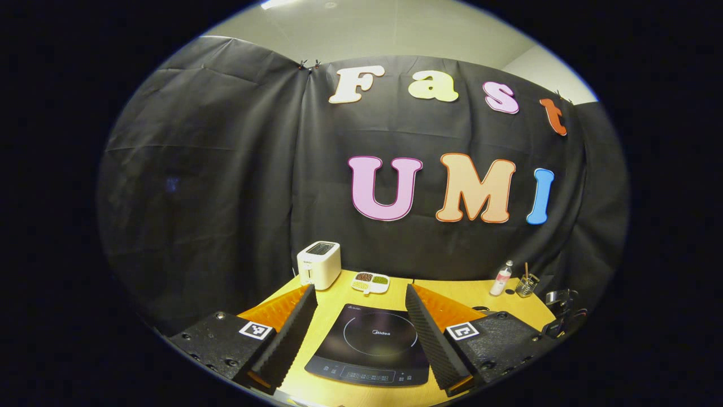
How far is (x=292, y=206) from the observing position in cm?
84.3

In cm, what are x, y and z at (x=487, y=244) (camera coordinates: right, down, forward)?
(54.6, 18.6, 63.2)

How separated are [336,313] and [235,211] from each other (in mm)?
561

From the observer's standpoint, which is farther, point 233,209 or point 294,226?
point 294,226

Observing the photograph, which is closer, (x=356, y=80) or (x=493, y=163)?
(x=493, y=163)

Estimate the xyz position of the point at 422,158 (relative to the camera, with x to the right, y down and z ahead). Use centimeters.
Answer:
(23.9, -21.5, 66.0)

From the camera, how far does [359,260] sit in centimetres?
79.9

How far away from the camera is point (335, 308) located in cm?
50.6

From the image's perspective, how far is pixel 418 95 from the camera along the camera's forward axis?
0.637 meters

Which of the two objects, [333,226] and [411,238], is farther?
[333,226]

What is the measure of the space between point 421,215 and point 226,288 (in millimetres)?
887

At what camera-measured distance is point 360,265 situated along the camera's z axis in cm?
80.0

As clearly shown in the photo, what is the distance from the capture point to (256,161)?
0.651 m

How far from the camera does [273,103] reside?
0.658m

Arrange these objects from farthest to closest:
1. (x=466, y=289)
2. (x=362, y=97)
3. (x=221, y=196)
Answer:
1. (x=362, y=97)
2. (x=466, y=289)
3. (x=221, y=196)

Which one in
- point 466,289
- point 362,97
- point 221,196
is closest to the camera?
point 221,196

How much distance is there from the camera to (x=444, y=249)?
68.4 centimetres

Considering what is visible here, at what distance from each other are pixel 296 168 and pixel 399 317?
0.829 metres

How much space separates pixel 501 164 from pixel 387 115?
54.8 cm

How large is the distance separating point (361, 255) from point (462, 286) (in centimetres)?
49.7

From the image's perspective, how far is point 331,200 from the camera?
801 mm

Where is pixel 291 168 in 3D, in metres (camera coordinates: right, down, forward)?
(-0.345, -0.215, 0.825)

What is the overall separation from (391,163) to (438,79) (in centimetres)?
54.7
